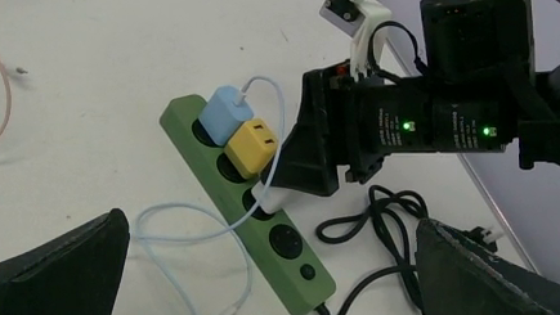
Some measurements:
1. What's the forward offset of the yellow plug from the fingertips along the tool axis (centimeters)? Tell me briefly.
About 23cm along the axis.
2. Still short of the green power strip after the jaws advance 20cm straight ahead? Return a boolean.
False
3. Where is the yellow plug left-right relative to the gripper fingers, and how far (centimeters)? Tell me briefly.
Approximately 3cm left.
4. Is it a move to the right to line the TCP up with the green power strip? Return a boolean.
True
